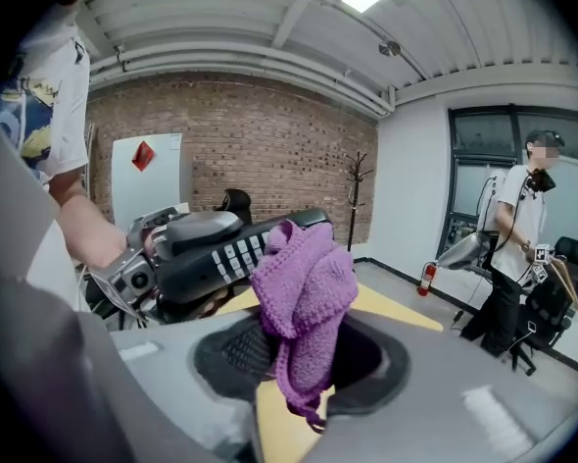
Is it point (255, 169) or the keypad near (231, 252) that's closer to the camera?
the keypad near (231, 252)
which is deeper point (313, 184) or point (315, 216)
point (313, 184)
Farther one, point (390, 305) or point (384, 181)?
point (384, 181)
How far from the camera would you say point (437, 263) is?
1.32m
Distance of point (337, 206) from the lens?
2.02m
